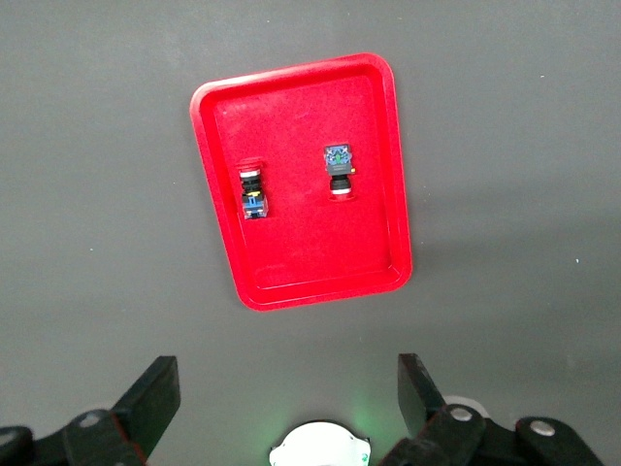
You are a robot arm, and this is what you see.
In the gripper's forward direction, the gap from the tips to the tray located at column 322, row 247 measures 41 centimetres.
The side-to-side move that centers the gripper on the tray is 2 centimetres to the right.
